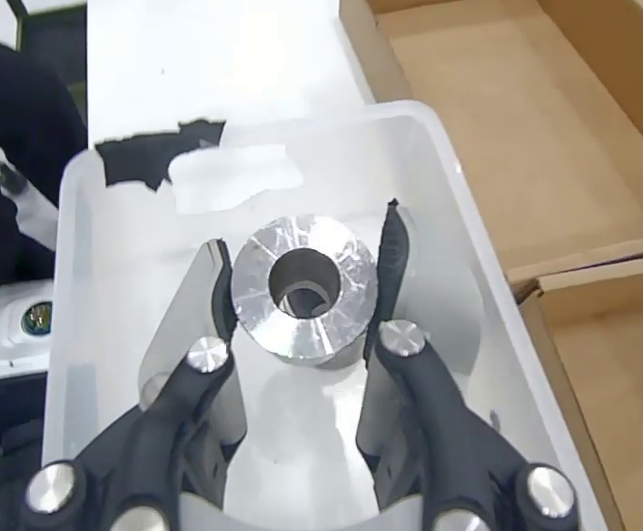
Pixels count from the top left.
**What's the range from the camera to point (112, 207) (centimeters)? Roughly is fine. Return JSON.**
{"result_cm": 25}

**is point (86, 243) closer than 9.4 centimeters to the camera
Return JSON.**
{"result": false}

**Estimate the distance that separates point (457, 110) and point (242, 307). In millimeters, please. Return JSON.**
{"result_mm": 311}

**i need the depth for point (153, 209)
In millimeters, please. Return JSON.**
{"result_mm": 261}

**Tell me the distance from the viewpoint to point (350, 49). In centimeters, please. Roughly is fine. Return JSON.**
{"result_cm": 39}

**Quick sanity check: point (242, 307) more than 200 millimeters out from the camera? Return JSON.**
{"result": false}

